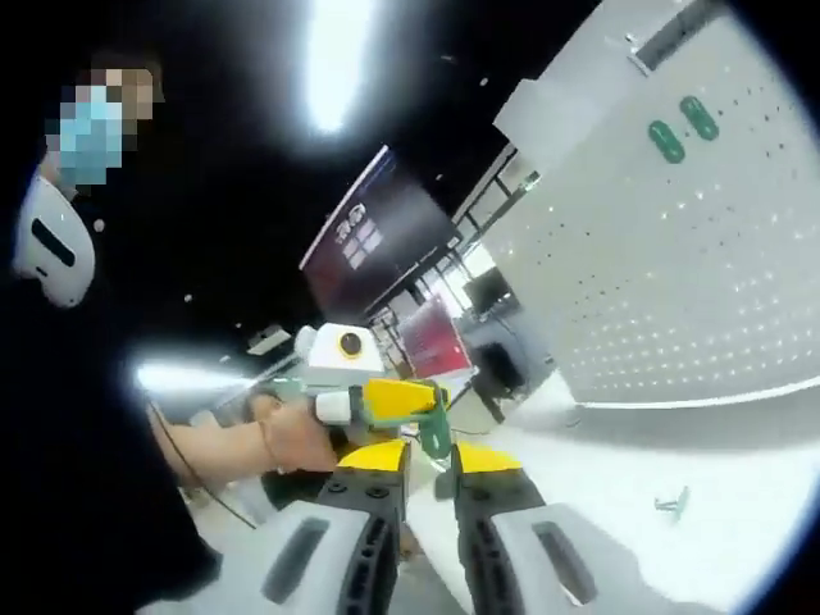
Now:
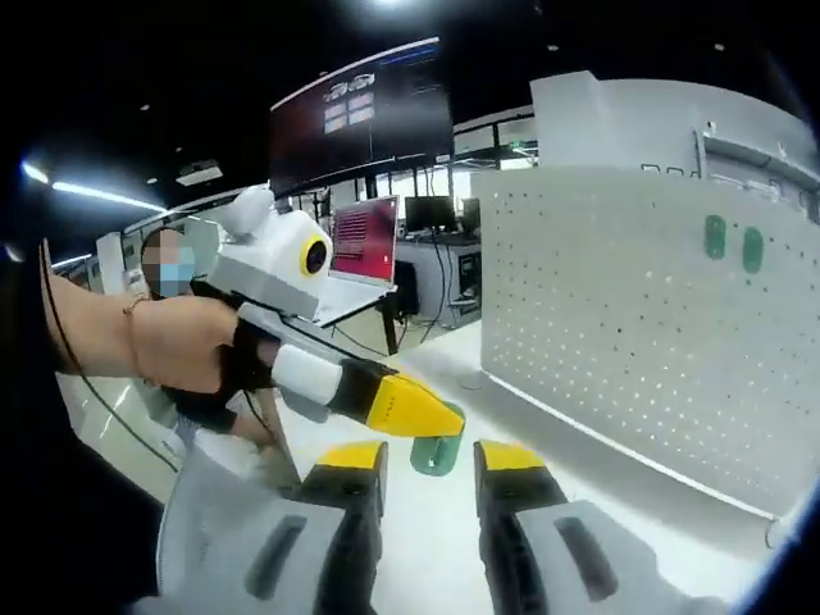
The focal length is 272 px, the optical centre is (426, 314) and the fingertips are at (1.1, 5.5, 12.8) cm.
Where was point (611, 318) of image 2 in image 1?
[660, 282]
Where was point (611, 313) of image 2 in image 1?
[657, 277]
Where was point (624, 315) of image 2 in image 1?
[669, 270]
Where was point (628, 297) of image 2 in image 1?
[663, 251]
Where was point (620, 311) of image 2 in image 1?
[664, 269]
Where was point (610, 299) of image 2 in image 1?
[649, 264]
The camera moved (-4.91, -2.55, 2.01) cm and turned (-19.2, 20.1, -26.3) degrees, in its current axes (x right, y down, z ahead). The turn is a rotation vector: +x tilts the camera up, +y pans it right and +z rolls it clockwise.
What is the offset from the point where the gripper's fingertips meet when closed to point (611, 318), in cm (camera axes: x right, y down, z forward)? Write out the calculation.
Match in image 1: (660, 282)
Lens distortion: too large to triangulate
Depth by eye ≈ 27.9 cm
Right of the camera ≈ 22.8 cm
Down from the camera ≈ 0.5 cm
Offset = (right, down, depth) - fingertips = (22.8, 0.5, 27.9) - (1.1, 5.5, 12.8) = (21.7, -5.0, 15.1) cm
Would closing now pinch that exact spot? no
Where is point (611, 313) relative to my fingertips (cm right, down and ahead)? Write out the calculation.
Match in image 1: (657, 277)
Lens distortion: too large to triangulate
Depth by eye ≈ 27.8 cm
Right of the camera ≈ 22.7 cm
Down from the camera ≈ -0.2 cm
Offset = (right, down, depth) - fingertips = (22.7, -0.2, 27.8) - (1.1, 5.5, 12.8) = (21.6, -5.7, 15.0) cm
Would closing now pinch that exact spot? no
